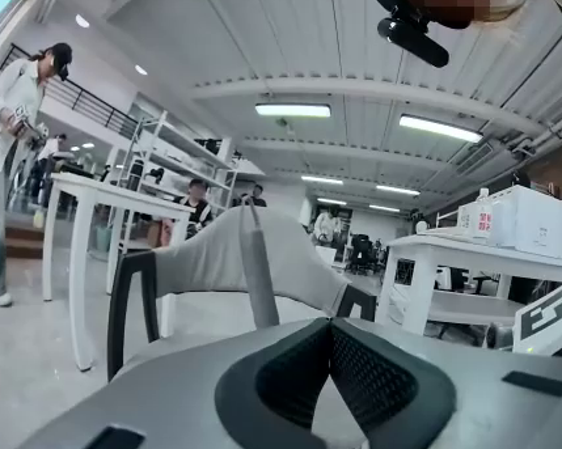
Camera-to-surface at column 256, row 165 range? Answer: 544 cm
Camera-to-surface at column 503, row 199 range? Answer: 45 cm
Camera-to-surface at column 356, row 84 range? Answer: 212 cm
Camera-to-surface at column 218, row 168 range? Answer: 424 cm
